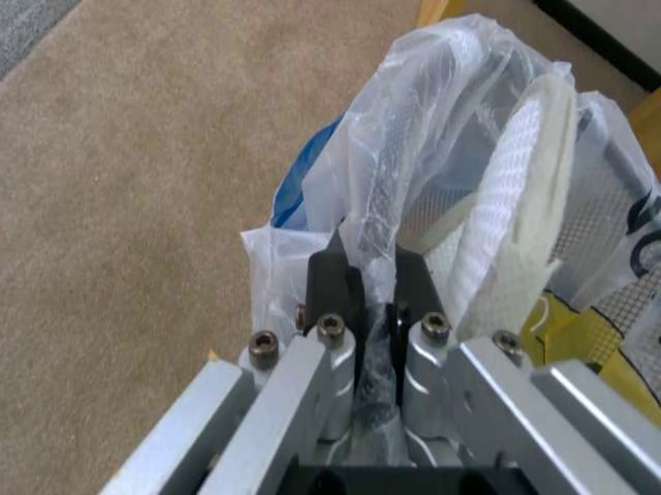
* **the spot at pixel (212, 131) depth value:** 53cm
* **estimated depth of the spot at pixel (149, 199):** 46cm
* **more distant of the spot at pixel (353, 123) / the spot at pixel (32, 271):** the spot at pixel (32, 271)
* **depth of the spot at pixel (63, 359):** 37cm
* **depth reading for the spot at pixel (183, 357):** 41cm
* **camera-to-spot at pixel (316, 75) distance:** 64cm
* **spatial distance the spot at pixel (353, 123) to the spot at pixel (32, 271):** 45cm
